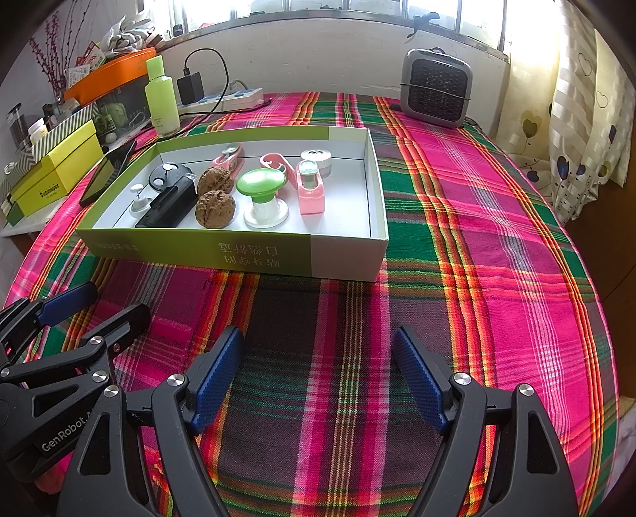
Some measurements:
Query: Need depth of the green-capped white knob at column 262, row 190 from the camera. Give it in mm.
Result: 145 mm
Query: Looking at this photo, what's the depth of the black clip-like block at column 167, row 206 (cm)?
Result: 15.9 cm
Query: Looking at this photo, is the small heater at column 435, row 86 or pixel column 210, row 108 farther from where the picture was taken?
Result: pixel column 210, row 108
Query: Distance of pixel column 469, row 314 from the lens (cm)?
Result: 12.5 cm
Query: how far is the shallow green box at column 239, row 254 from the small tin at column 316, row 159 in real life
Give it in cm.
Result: 10.9 cm
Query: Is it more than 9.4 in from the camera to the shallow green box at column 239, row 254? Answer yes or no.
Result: no
